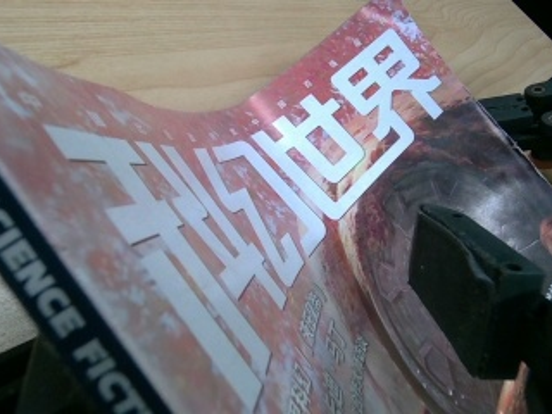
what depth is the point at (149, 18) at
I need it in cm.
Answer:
15.5 cm or so.
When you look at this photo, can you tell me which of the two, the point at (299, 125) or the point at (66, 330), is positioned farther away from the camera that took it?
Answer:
The point at (299, 125) is deeper.
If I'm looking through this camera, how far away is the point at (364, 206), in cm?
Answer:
The camera is 13.4 cm from the point at (364, 206).
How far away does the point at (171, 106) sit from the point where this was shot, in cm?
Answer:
Its depth is about 13.6 cm.
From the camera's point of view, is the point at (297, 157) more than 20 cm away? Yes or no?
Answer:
no
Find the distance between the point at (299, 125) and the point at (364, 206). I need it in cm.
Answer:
I'd say 3.7 cm.
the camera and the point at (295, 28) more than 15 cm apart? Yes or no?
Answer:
yes
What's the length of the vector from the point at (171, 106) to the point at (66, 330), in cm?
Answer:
Roughly 11.5 cm in a straight line.
